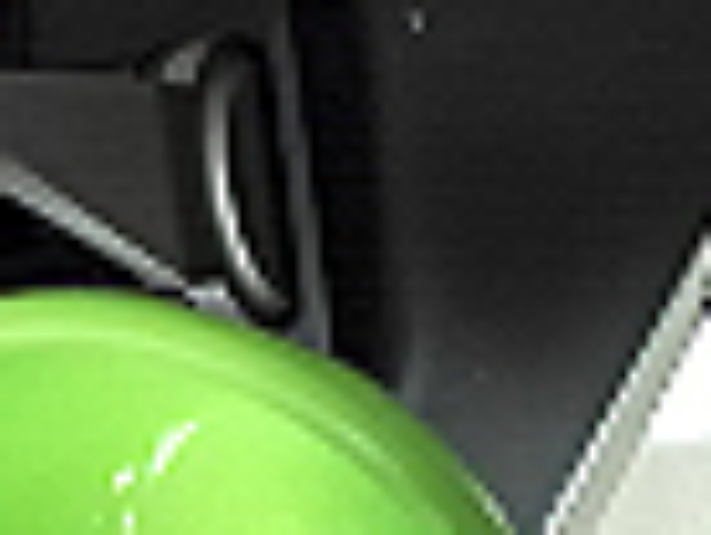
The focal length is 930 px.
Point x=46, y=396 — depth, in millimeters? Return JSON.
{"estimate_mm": 155}
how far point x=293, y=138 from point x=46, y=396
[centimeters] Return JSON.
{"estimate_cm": 25.4}
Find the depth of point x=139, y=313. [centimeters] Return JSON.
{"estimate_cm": 14.0}
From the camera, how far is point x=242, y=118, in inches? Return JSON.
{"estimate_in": 14.8}
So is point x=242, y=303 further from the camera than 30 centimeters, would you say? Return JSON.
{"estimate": true}
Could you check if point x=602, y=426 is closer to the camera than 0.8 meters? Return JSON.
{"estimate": true}
